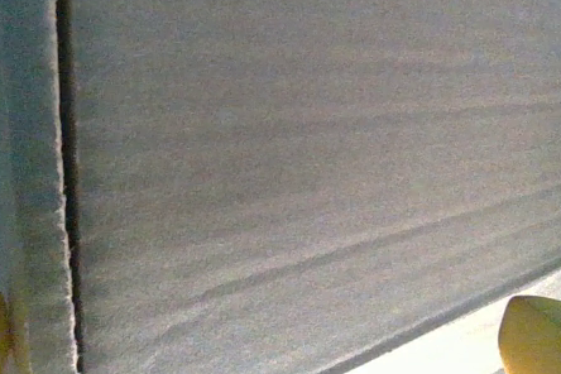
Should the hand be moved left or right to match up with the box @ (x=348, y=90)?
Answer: right
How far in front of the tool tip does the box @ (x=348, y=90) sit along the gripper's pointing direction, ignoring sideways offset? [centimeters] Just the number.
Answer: 7.6
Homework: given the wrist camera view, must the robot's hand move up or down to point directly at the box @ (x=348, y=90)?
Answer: up
